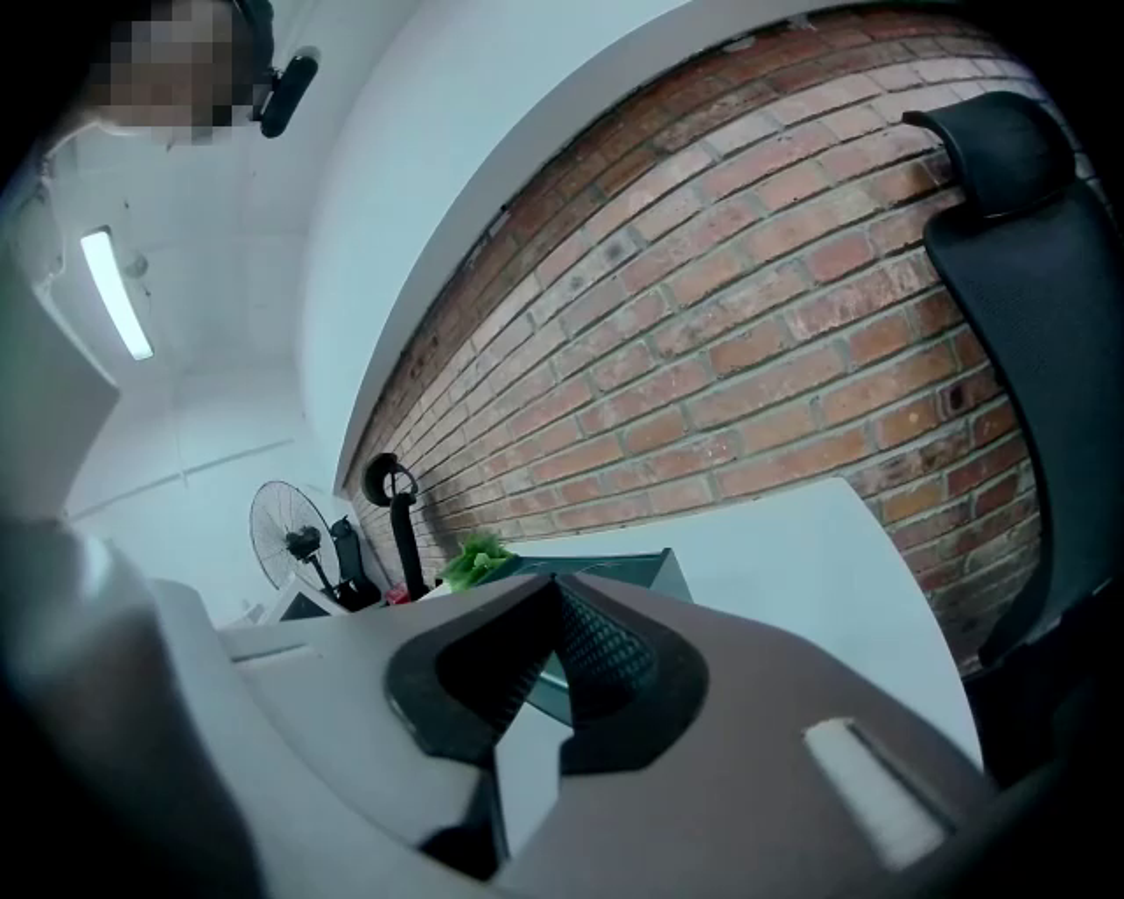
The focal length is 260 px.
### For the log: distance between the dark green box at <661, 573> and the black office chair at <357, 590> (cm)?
about 259.3 cm

